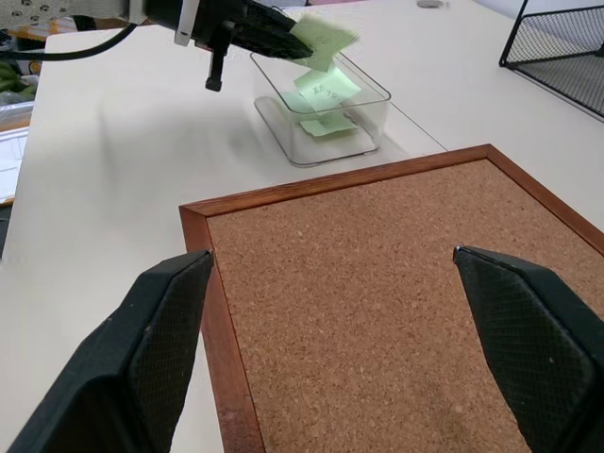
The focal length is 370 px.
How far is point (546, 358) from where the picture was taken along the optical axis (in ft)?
0.21

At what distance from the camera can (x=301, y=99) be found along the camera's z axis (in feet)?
1.22

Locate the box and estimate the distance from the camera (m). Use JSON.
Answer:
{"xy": [326, 113], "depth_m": 0.343}

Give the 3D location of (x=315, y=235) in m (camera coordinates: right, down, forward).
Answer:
(0.013, 0.006, 0.259)

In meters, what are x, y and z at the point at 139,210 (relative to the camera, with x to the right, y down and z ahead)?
(-0.125, -0.013, 0.292)

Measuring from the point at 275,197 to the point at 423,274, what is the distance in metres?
0.12

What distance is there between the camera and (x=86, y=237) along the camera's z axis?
0.898ft

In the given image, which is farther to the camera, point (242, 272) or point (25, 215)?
point (25, 215)

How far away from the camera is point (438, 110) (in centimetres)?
40.1

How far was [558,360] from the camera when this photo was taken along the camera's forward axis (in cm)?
6.3

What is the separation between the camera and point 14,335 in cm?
21.9

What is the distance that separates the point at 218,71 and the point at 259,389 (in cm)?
25.3

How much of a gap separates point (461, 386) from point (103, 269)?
230 millimetres

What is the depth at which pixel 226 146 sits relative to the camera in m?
0.36

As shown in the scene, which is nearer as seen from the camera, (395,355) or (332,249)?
(395,355)

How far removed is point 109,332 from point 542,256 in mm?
272

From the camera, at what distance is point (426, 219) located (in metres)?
0.27

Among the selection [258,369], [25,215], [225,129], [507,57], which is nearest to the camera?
[258,369]
